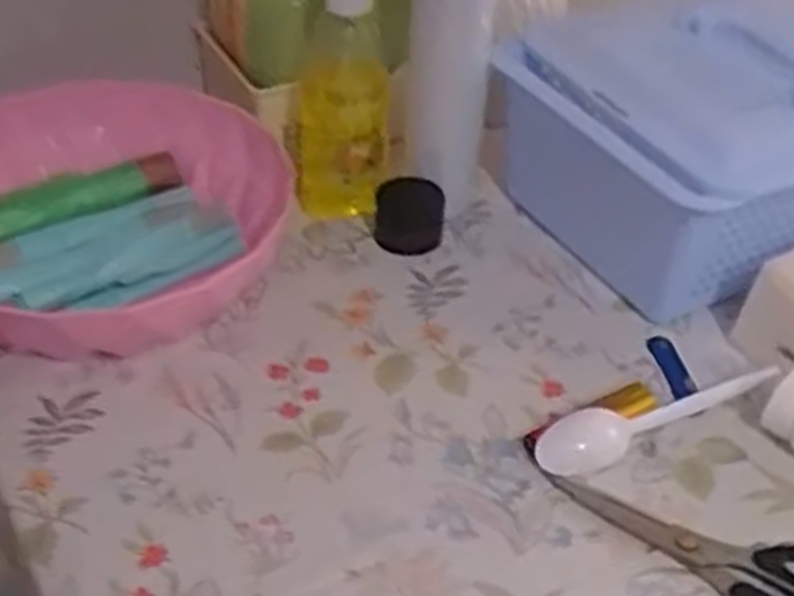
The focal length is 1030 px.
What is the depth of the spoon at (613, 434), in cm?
56.4
